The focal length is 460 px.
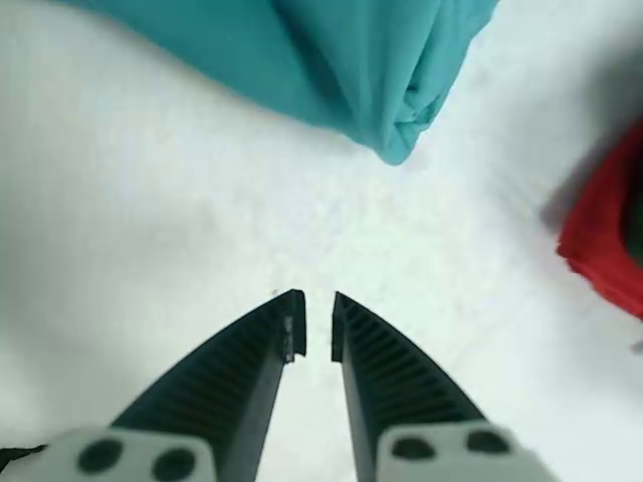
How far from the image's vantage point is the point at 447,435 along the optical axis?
0.254ft

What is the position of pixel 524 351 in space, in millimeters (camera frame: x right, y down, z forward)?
(92, 52, 203)

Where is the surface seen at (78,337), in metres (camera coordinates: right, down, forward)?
(-0.106, 0.046, 0.205)

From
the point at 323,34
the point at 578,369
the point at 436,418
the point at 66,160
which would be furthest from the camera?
the point at 578,369

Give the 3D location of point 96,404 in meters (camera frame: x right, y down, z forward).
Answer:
(-0.105, 0.082, 0.220)

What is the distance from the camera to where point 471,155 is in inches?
6.59

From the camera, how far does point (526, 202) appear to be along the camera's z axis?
0.572 feet

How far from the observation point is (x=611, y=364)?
0.20m

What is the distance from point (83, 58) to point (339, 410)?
0.596ft

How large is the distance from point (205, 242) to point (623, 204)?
152 mm

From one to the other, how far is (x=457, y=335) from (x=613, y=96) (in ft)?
0.36

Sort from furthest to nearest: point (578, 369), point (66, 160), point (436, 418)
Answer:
1. point (578, 369)
2. point (66, 160)
3. point (436, 418)

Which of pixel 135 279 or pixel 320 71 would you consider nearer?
pixel 320 71

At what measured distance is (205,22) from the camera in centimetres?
14.9

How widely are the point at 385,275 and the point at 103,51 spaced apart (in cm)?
13.3

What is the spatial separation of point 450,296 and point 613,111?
90 mm

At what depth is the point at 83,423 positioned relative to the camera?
226mm

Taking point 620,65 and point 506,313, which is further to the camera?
point 506,313

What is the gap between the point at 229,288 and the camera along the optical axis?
0.19 metres

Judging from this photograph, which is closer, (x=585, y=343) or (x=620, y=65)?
(x=620, y=65)

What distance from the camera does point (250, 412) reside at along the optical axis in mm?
90

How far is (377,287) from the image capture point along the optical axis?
0.628 ft

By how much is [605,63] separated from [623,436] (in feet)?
0.58
